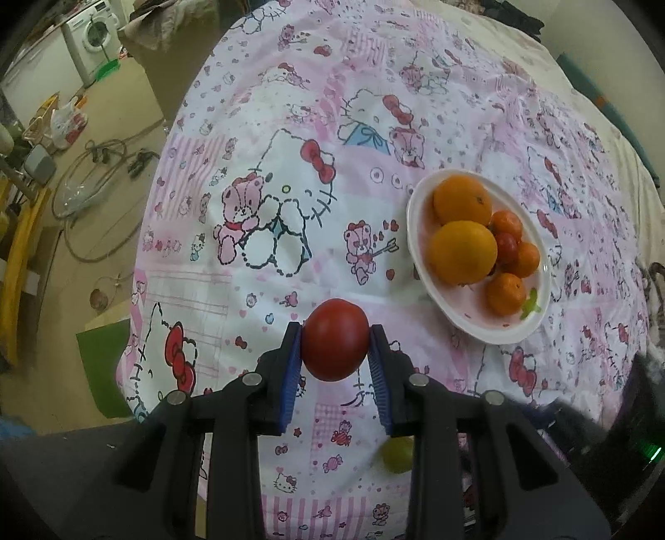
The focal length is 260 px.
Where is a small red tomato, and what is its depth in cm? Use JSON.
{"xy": [336, 332], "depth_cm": 10.6}
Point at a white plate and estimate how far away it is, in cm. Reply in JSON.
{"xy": [462, 304], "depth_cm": 21.8}
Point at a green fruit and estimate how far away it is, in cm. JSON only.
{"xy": [395, 450], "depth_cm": 15.2}
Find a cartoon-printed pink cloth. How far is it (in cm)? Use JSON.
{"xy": [312, 121], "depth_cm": 23.4}
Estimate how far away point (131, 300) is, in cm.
20.2
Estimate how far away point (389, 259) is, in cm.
22.2
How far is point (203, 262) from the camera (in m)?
0.188
